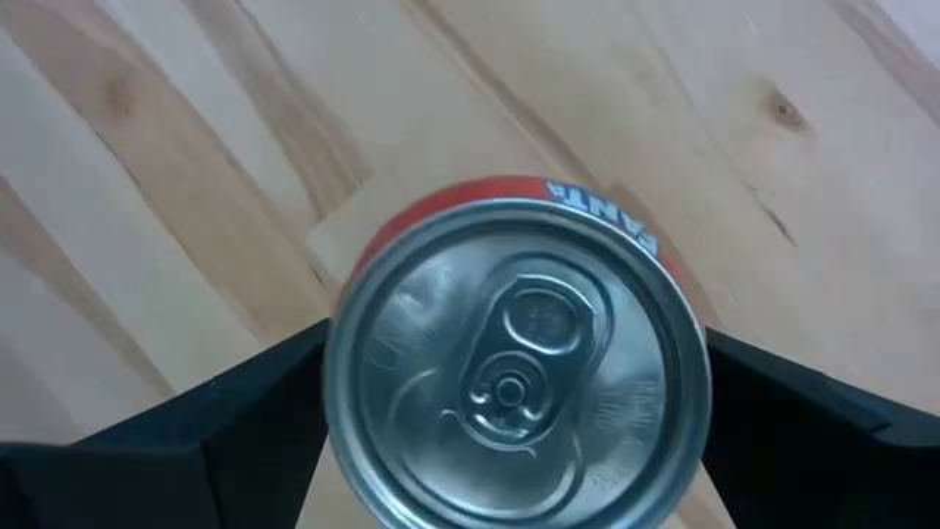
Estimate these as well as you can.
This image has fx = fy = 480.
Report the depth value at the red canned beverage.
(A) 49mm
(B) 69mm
B
